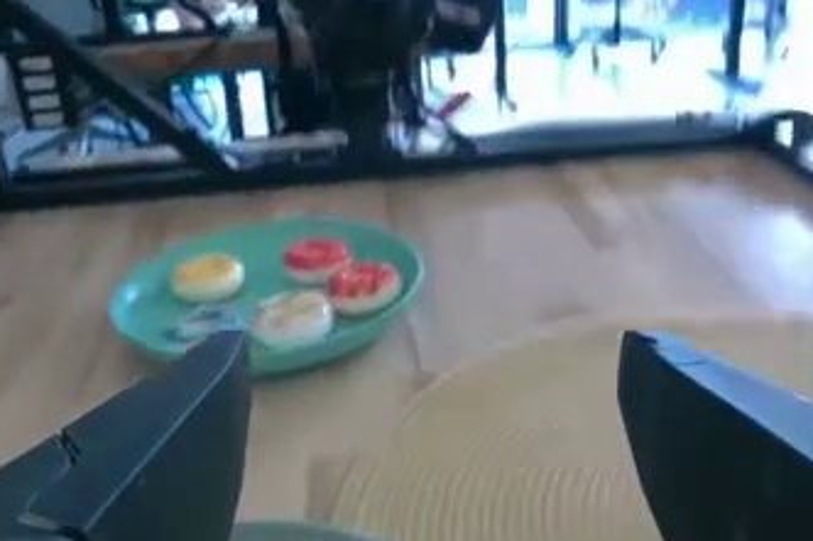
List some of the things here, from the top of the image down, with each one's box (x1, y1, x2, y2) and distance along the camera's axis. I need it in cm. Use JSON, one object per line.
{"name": "green plate", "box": [110, 218, 424, 375], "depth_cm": 50.5}
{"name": "red frosted donut", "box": [282, 237, 353, 284], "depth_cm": 53.4}
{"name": "yellow frosted donut", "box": [171, 252, 245, 304], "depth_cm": 53.0}
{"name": "red frosted donut", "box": [328, 262, 402, 316], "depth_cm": 50.0}
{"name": "white frosted donut", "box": [252, 291, 333, 348], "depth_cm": 46.0}

